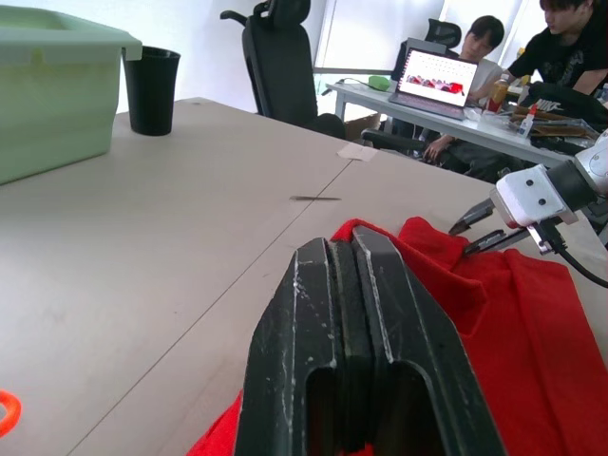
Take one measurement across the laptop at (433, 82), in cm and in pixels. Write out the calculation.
True size: about 33.0 cm
Edge pixels: (401, 74), (469, 91)
Size in the image = sqrt((469 - 401)^2 + (91 - 74)^2) = 70 px
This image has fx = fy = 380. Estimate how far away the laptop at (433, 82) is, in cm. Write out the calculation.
Depth = focal length * true size / size in the image = 380 * 33.0 / 70 = 179.1 cm
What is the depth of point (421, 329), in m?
0.061
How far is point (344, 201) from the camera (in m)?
0.497
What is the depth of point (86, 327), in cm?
24.7
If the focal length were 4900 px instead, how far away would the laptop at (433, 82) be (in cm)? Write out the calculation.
Depth = focal length * true size / size in the image = 4900 * 33.0 / 70 = 2310.0 cm
